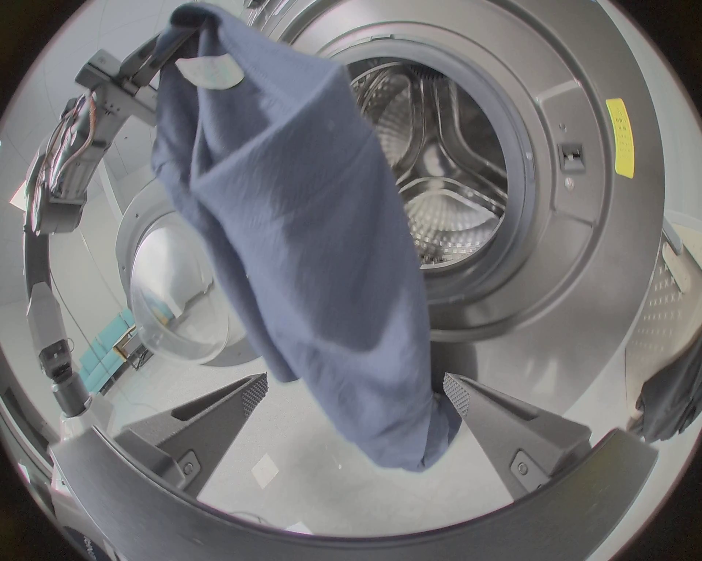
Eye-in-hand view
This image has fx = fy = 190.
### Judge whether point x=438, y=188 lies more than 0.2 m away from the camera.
yes

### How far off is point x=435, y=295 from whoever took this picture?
0.238 m

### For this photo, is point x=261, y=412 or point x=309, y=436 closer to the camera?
point x=309, y=436

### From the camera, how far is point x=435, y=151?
0.353 m

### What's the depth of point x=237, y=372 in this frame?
0.414 m

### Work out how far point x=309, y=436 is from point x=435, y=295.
0.502 m

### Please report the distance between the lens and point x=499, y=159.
0.279 m

